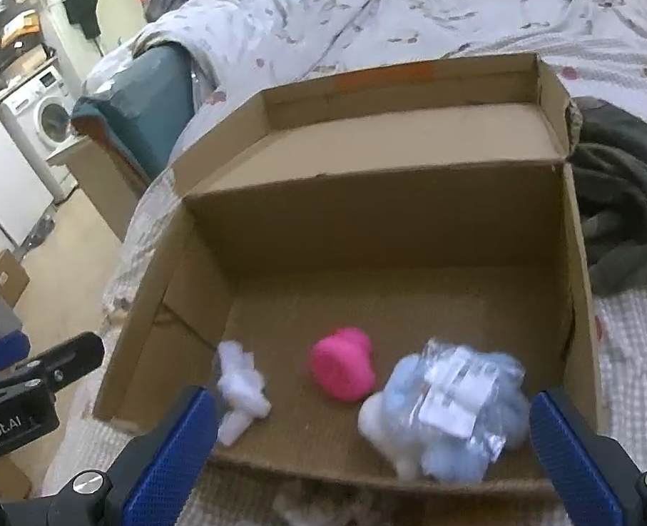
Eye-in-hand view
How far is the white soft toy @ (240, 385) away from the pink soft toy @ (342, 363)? 8.3 cm
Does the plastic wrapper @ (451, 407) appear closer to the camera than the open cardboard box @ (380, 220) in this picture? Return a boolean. True
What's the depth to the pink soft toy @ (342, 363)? 27.6 cm
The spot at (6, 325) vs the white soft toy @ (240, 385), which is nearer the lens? The white soft toy @ (240, 385)
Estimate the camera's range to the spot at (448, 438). 21.0 cm
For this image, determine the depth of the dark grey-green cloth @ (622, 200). 27.5 cm
